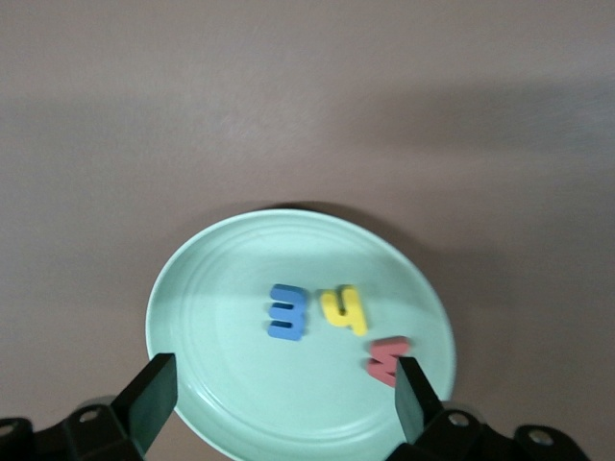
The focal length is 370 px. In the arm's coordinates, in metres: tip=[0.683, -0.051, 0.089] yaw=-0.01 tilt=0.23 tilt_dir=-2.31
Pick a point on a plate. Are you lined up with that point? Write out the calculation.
Plate: pixel (265, 398)
Going straight down, the gripper lands at: (314, 296)
Offset right in the image ≈ -0.038 m
Offset up in the image ≈ -0.084 m
Image right, in the arm's axes = (cos(yaw), sin(yaw)) = (cos(-0.01), sin(-0.01)) = (1.000, -0.010)
Image up, in the arm's axes = (-sin(yaw), cos(yaw)) = (0.010, 1.000)
Move = offset right × image right + offset up × image up = -0.038 × (1.000, -0.010) + (-0.084) × (0.010, 1.000) = (-0.039, -0.084) m
Target = tip + move = (0.683, -0.051) + (-0.039, -0.084) = (0.644, -0.135) m
Length of the move = √((-0.039)² + (-0.084)²) = 0.093 m
Lined up (within 0.02 m)? 0.093 ≥ 0.02, so no
